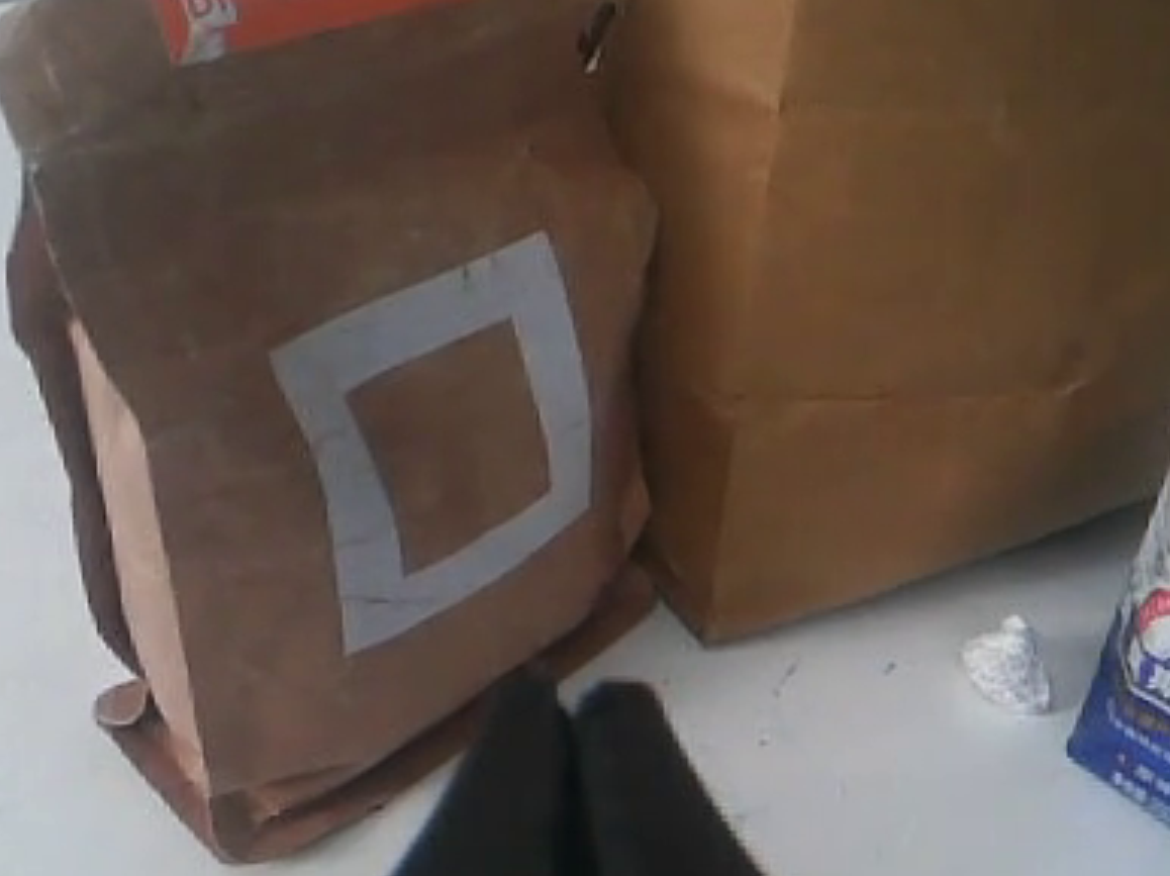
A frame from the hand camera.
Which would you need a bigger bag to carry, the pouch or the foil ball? The pouch.
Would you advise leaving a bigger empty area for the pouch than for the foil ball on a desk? Yes.
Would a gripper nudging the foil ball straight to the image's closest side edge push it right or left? Right.
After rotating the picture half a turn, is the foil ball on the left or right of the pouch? Left.
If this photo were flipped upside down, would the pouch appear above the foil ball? No.
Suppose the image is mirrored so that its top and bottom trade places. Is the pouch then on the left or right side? Left.
